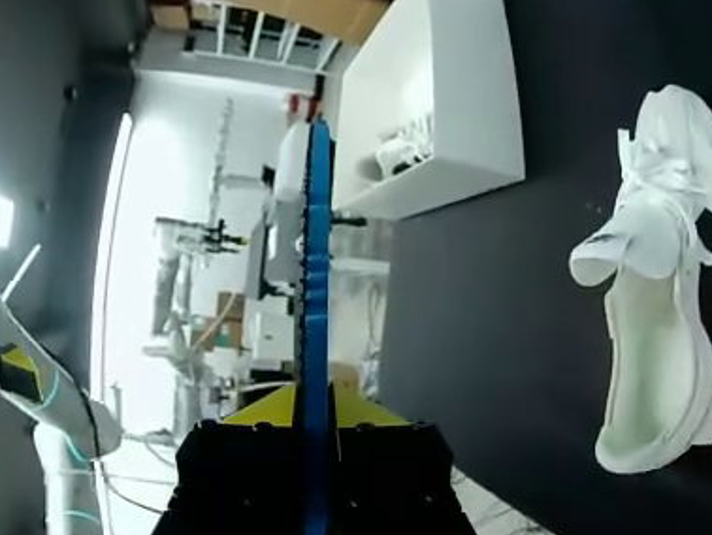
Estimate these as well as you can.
How far is the spot at pixel x=390, y=313 to the spot at pixel x=32, y=125?
1. 4.38 meters
2. 9.52 meters
1
which one closer to camera, the spot at pixel x=390, y=313 or the spot at pixel x=38, y=494?
1. the spot at pixel x=390, y=313
2. the spot at pixel x=38, y=494
1
When you look at this photo, can you tell me which of the two, the spot at pixel x=83, y=283 or the spot at pixel x=409, y=340, is positioned farther away from the camera that took it?
1. the spot at pixel x=83, y=283
2. the spot at pixel x=409, y=340
1
Between the spot at pixel x=496, y=520 and the spot at pixel x=115, y=219, which is at greater depth?
1. the spot at pixel x=115, y=219
2. the spot at pixel x=496, y=520
1
Work out how far the spot at pixel x=32, y=125 is from the camera's viewpoint.
1. 2.99 meters
2. 5.85 meters
1
Distance, the spot at pixel x=38, y=494 to the spot at pixel x=409, y=340?
1. 11.65 meters
2. 5.58 meters
3. 50.75 meters
4. 24.32 meters
2
